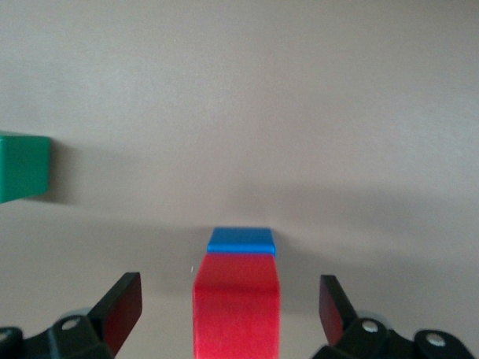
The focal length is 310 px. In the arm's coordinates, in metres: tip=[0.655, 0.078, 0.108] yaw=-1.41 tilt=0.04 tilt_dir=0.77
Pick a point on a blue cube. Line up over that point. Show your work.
Blue cube: pixel (241, 241)
Spot straight below the gripper: (239, 247)
Error right in the picture ~ 0.001 m
Error up in the picture ~ 0.001 m
Picture right, in the arm's axes = (cos(yaw), sin(yaw)) = (cos(-1.41), sin(-1.41)) = (0.160, -0.987)
Picture up, in the arm's axes = (-sin(yaw), cos(yaw)) = (0.987, 0.160)
Move = error right * picture right + error up * picture up = 0.001 * (0.160, -0.987) + 0.001 * (0.987, 0.160) = (0.001, -0.001) m
Target = tip + move = (0.655, 0.078) + (0.001, -0.001) = (0.656, 0.077) m
Length of the move = sqrt(0.001**2 + (-0.001)**2) = 0.001 m
Already lined up (within 0.02 m)? 0.001 < 0.02, so yes
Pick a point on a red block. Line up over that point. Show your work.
Red block: pixel (237, 312)
Spot straight below the gripper: (239, 247)
Error right in the picture ~ 0.002 m
Error up in the picture ~ -0.020 m
Picture right, in the arm's axes = (cos(yaw), sin(yaw)) = (cos(-1.41), sin(-1.41)) = (0.160, -0.987)
Picture up, in the arm's axes = (-sin(yaw), cos(yaw)) = (0.987, 0.160)
Move = error right * picture right + error up * picture up = 0.002 * (0.160, -0.987) + (-0.020) * (0.987, 0.160) = (-0.019, -0.005) m
Target = tip + move = (0.655, 0.078) + (-0.019, -0.005) = (0.636, 0.073) m
Length of the move = sqrt((-0.019)**2 + (-0.005)**2) = 0.01965 m
Already lined up (within 0.02 m)? 0.01965 < 0.02, so yes
